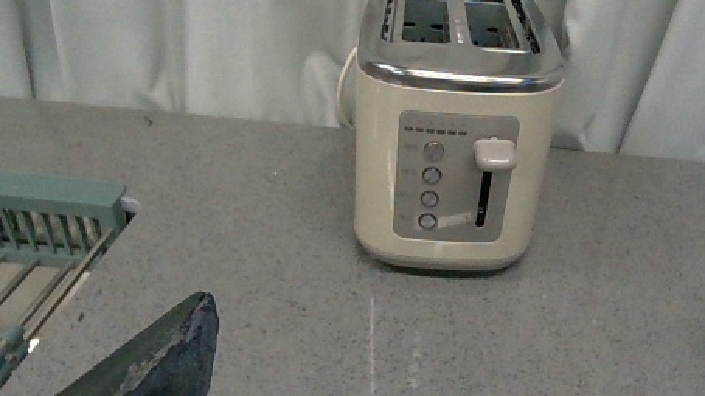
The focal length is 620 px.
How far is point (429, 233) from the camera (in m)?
0.482
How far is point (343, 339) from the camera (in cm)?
45.3
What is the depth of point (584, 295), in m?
0.511
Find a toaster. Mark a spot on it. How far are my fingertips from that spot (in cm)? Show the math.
Where the fingertips would meet: at (473, 314), depth ≈ 10.2 cm
Toaster: at (458, 56), depth ≈ 42.9 cm
Ahead = object depth - fingertip depth = 42.9 - 10.2 = 32.7 cm
Right of the fingertips ≈ 2.3 cm
Down from the fingertips ≈ -11.9 cm
Total distance = sqrt(ahead^2 + right^2 + down^2) = sqrt(32.7^2 + 2.3^2 + (-11.9)^2) = 34.9 cm
